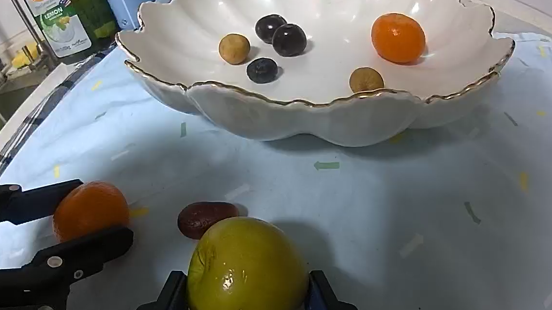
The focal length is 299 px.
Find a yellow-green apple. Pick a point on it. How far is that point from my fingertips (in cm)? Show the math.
Where the fingertips would meet: at (249, 278), depth ≈ 12.9 cm
Yellow-green apple: at (245, 276), depth ≈ 9.4 cm
Forward = object depth - fingertip depth = 9.4 - 12.9 = -3.5 cm
Right of the fingertips ≈ -0.1 cm
Down from the fingertips ≈ -1.1 cm
Distance = √(forward² + right² + down²) = √((-3.5)² + (-0.1)² + (-1.1)²) = 3.7 cm
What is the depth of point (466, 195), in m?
0.134
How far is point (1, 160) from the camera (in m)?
0.247
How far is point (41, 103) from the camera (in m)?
0.285
